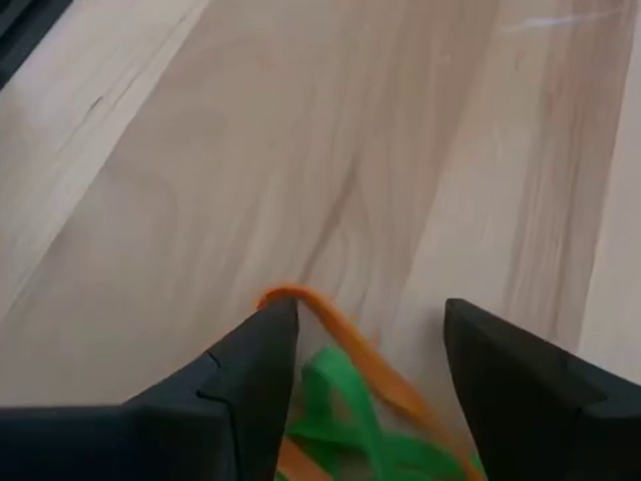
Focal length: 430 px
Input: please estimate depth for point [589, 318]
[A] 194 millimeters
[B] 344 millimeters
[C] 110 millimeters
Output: [C]
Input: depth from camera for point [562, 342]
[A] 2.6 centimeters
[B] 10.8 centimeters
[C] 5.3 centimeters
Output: [B]
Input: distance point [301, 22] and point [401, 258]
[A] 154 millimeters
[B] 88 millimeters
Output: [B]
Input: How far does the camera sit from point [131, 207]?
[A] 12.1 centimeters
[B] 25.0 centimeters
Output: [A]
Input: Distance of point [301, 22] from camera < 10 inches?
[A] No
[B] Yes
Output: [B]
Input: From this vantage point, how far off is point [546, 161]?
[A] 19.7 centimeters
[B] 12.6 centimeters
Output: [B]
